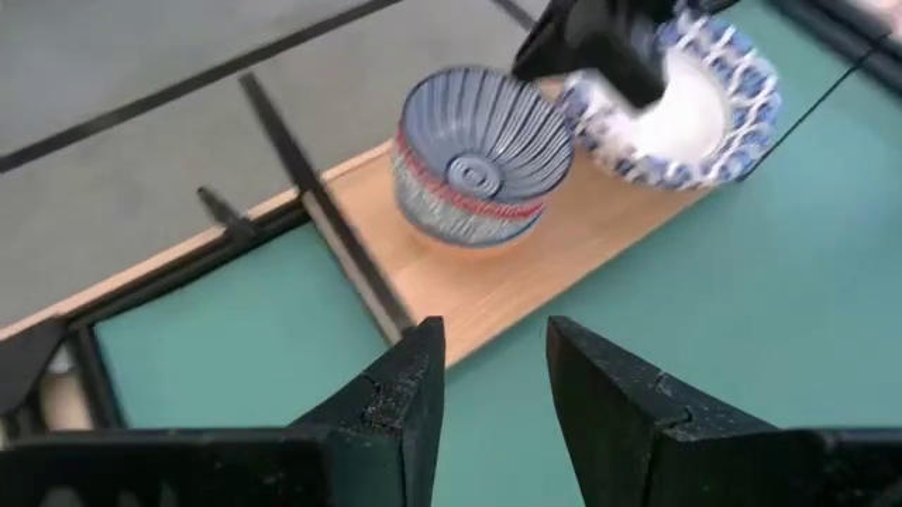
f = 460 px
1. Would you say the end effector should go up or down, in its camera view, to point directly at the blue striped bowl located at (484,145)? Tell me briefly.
Nudge it up.
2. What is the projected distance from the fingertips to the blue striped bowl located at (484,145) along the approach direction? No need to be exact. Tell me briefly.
10 inches more.
